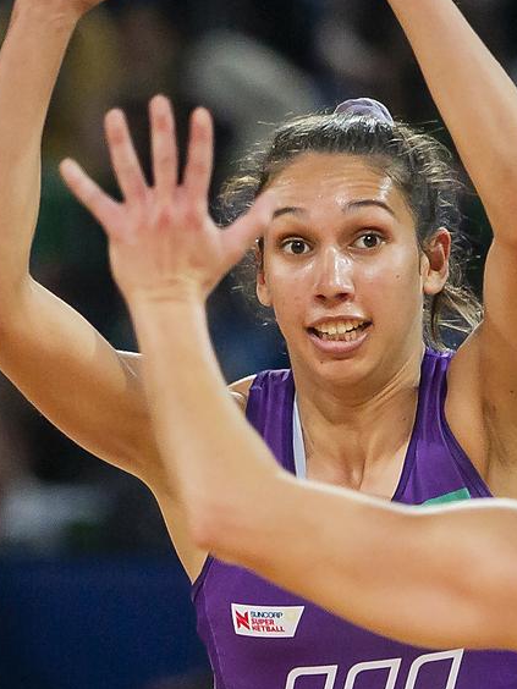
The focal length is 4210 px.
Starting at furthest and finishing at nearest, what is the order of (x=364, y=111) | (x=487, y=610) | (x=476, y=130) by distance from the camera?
1. (x=364, y=111)
2. (x=476, y=130)
3. (x=487, y=610)

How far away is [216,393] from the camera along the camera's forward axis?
4.83 metres

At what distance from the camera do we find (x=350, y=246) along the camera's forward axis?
650 centimetres

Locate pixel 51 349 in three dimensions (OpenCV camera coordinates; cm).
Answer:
(-32, 1, 654)

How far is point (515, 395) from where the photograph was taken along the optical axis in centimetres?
624

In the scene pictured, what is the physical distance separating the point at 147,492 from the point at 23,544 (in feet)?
2.53

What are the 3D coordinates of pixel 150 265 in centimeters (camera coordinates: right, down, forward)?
(-12, -9, 482)

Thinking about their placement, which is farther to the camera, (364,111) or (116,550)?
(116,550)

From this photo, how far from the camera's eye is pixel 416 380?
6667 millimetres

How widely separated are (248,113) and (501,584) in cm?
1111

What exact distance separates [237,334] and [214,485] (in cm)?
963

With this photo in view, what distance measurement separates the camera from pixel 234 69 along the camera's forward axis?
15.8 m

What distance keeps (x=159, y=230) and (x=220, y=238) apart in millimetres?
74

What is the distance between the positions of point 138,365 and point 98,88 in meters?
9.59

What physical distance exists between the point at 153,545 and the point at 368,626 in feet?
30.2

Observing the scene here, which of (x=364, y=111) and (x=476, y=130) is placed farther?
(x=364, y=111)

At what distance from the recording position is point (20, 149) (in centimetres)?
650

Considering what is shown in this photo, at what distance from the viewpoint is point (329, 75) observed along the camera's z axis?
16.5m

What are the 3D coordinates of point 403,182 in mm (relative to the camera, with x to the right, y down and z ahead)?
(234, -260, 6751)

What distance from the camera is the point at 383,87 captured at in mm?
14785

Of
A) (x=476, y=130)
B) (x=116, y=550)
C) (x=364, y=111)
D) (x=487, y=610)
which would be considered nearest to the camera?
(x=487, y=610)

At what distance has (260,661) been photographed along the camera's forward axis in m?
6.27
